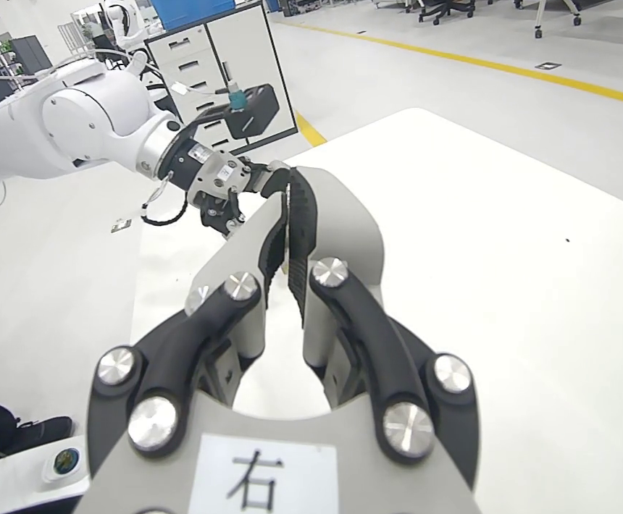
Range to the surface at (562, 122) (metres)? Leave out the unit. 1.69
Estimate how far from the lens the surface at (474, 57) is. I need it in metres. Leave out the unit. 2.50
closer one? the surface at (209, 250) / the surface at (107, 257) surface at (209, 250)
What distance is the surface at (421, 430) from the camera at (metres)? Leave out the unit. 0.07
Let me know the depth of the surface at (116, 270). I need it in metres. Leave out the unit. 1.70
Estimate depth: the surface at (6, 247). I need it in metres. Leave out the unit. 2.14
